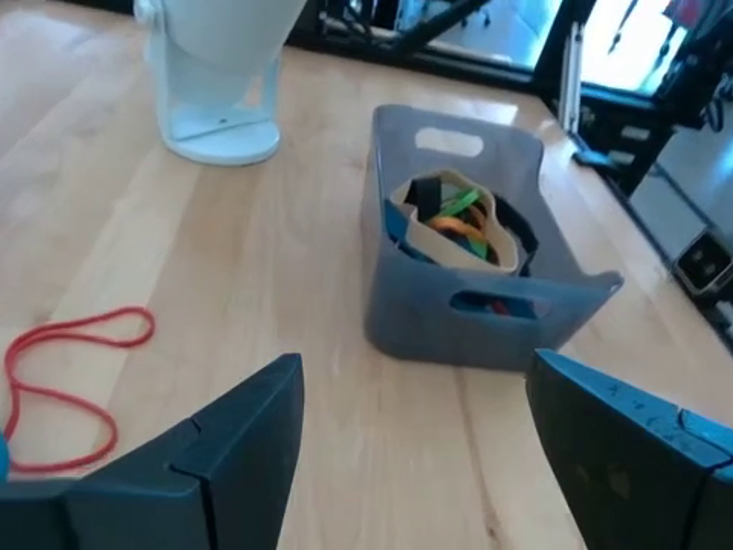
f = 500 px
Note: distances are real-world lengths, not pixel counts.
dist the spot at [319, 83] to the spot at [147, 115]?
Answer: Roughly 22.7 centimeters.
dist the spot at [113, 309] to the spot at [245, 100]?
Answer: Roughly 23.7 centimeters.
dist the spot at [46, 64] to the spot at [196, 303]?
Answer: Roughly 37.2 centimeters.
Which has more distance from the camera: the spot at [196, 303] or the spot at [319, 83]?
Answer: The spot at [319, 83] is the more distant one.
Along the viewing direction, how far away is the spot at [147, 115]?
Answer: I'd estimate 46.8 centimeters.
